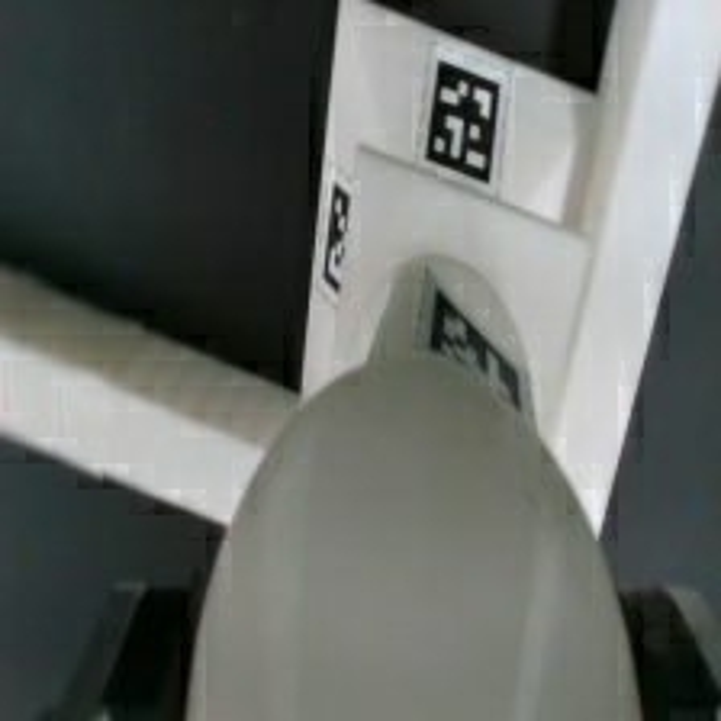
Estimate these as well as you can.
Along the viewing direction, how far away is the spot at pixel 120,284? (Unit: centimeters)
20.3cm
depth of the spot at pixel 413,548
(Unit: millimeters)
65mm
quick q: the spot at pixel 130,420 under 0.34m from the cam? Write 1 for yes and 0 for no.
1
